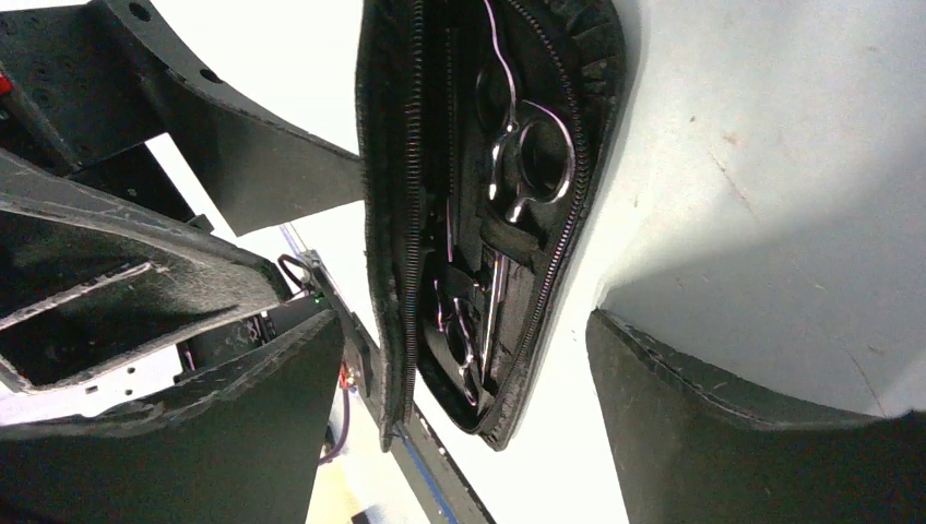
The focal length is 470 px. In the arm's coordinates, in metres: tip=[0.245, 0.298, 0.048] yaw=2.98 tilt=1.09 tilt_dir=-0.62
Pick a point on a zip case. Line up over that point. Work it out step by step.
Zip case: pixel (490, 75)
Going straight down, the gripper lands at: (541, 292)
Error right in the image ≈ -0.020 m
Error up in the image ≈ 0.069 m
Image right, in the arm's axes = (cos(yaw), sin(yaw)) = (cos(2.98), sin(2.98)) = (-0.987, 0.161)
Image up, in the arm's axes = (-sin(yaw), cos(yaw)) = (-0.161, -0.987)
Move = error right × image right + error up × image up = -0.020 × (-0.987, 0.161) + 0.069 × (-0.161, -0.987) = (0.009, -0.071) m
Goal = tip + move = (0.245, 0.298) + (0.009, -0.071) = (0.254, 0.227) m
Distance to move = √(0.009² + (-0.071)²) = 0.072 m
Already lined up (within 0.02 m)? 0.072 ≥ 0.02, so no
